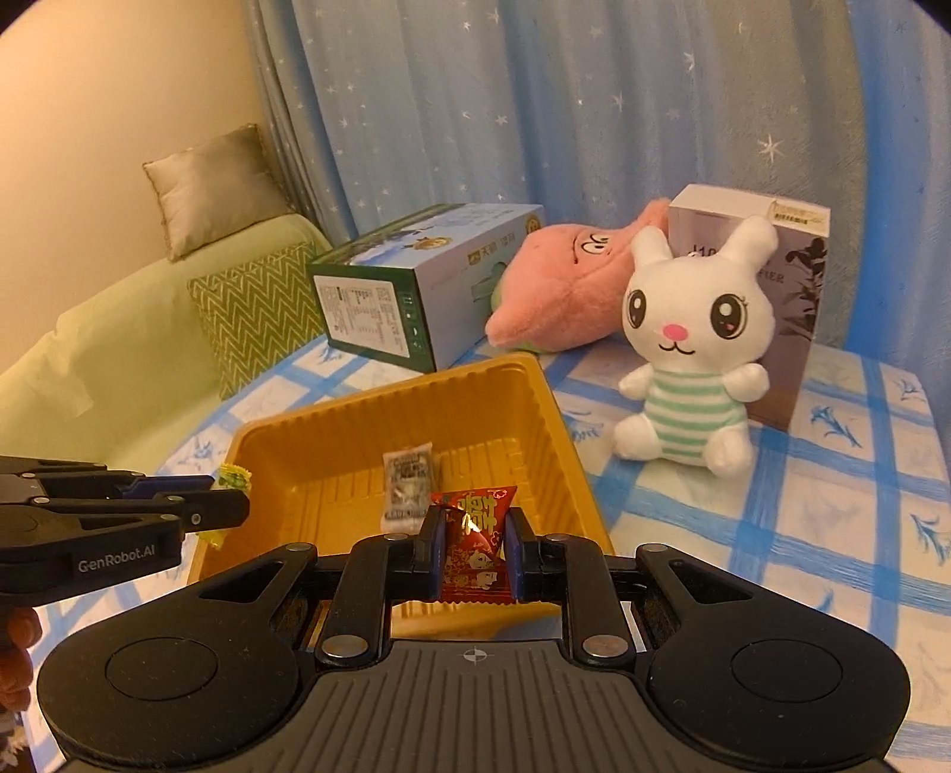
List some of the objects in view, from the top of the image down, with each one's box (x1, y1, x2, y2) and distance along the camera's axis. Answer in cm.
- blue curtain: [245, 0, 865, 343], 90.1 cm
- beige satin pillow: [143, 124, 293, 261], 110.3 cm
- white cardboard box: [669, 184, 830, 431], 29.1 cm
- pink starfish plush toy: [486, 199, 669, 352], 41.5 cm
- green cardboard box: [308, 204, 544, 372], 43.6 cm
- white bunny plush toy: [614, 216, 778, 477], 26.6 cm
- green patterned pillow: [187, 241, 323, 399], 110.3 cm
- yellow plastic bin: [191, 353, 612, 637], 38.4 cm
- clear snack packet: [380, 443, 436, 533], 34.0 cm

